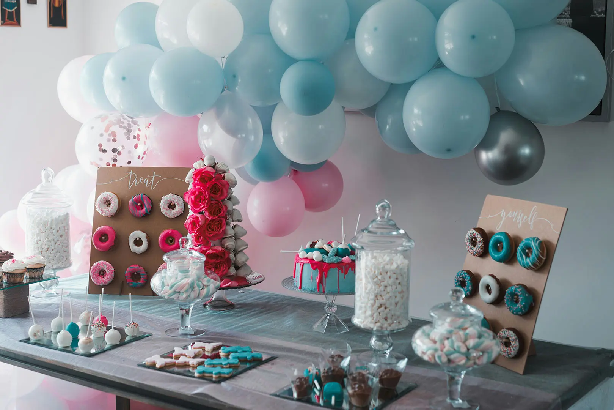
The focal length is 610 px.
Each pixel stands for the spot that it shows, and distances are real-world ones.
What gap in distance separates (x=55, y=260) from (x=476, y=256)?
1404mm

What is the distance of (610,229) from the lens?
2078mm

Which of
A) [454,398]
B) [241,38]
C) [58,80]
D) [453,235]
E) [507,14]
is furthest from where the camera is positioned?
[58,80]

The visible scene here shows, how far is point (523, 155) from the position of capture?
70.5 inches

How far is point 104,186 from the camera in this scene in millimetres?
2244

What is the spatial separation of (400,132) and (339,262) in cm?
48

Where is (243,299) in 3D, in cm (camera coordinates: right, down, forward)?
(-23, 34, 221)

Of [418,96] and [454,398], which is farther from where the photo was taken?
[418,96]

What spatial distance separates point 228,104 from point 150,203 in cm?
47

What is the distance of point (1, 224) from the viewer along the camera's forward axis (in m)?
2.67

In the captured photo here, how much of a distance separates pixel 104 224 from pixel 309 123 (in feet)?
2.83

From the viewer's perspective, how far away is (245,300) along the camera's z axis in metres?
2.19

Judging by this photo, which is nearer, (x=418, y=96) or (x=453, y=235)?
(x=418, y=96)

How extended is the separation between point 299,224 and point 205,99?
2.58 ft

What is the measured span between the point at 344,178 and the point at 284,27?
914 millimetres

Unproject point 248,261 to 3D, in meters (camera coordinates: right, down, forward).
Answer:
(-0.27, 0.26, 2.85)

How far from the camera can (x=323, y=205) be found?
2.41 meters

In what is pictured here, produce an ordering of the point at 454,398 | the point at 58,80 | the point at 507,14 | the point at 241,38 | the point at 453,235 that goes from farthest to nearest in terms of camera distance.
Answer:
the point at 58,80, the point at 453,235, the point at 241,38, the point at 507,14, the point at 454,398

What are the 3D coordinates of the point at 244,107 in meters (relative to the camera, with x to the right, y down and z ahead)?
(-0.21, -0.33, 2.04)

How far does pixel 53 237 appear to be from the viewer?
210cm

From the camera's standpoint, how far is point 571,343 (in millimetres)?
2184

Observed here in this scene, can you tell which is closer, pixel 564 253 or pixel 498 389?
pixel 498 389

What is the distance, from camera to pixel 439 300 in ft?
7.91
